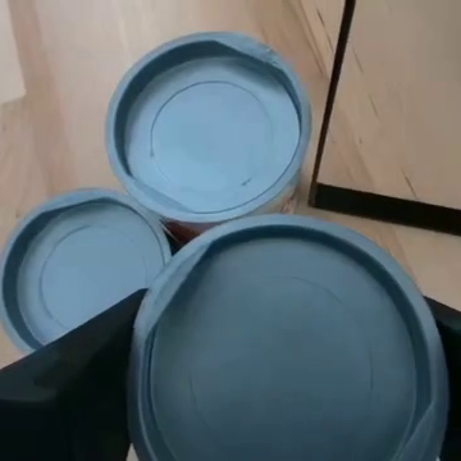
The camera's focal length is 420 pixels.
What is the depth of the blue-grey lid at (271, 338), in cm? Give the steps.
True size: about 6.1 cm
Edge pixels: (133, 338), (438, 338)
Apparent size = 438 - 133 = 305 px
Distance from the camera = focal length * true size / apparent size = 420 * 6.1 / 305 = 8.4 cm
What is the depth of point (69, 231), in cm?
15.4
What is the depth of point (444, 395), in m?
0.080
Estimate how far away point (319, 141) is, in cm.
18.2
